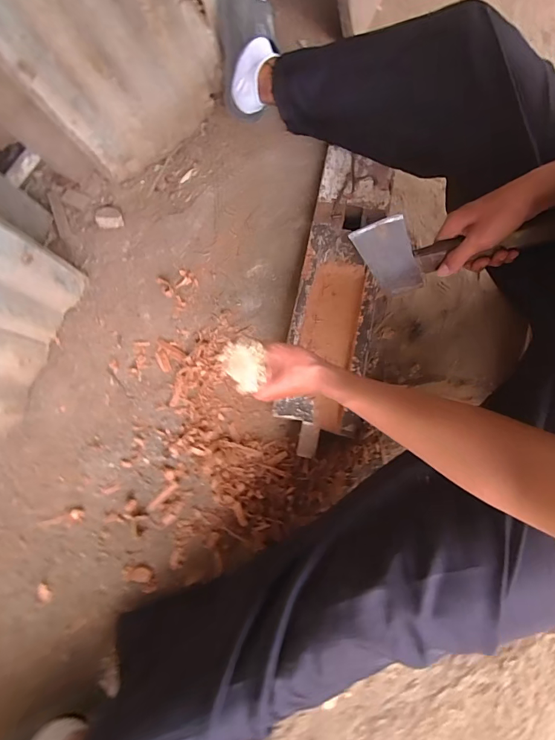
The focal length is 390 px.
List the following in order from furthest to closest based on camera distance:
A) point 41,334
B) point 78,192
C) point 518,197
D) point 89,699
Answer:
point 78,192 > point 41,334 > point 89,699 > point 518,197

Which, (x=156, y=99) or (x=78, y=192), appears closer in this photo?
(x=156, y=99)

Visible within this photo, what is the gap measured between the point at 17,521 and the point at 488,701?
29.09 inches

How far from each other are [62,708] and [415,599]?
0.54m

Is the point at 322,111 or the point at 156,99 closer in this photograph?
the point at 322,111

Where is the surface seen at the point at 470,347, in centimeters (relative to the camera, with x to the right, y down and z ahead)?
(34.7, -4.4, 65.4)

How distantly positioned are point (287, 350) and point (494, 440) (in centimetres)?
26.0

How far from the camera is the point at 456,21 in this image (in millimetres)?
475

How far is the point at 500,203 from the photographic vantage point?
370mm

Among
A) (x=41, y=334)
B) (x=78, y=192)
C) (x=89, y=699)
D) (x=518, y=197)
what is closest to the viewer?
(x=518, y=197)

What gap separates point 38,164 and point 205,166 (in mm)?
335

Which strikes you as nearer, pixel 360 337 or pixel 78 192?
pixel 360 337

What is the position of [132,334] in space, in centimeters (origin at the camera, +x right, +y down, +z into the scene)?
(-25.8, -7.7, 76.3)

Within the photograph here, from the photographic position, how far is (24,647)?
0.67m

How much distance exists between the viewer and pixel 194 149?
851 mm

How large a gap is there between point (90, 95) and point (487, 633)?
36.68 inches

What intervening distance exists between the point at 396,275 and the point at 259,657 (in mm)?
455

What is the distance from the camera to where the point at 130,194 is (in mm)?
849

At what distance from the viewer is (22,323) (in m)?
0.70

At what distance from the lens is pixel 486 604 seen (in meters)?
0.36

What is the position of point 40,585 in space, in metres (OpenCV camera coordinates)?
(-0.338, 0.306, 0.675)

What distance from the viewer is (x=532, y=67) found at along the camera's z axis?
43.7 centimetres

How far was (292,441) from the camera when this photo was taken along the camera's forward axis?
68.2 centimetres
